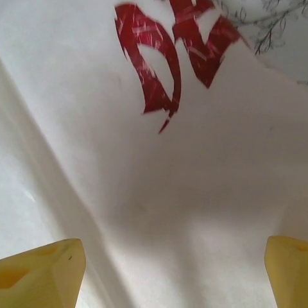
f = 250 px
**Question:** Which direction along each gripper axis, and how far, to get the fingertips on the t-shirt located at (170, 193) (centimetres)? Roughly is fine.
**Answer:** 0 centimeters left; 0 centimeters up; 3 centimeters forward

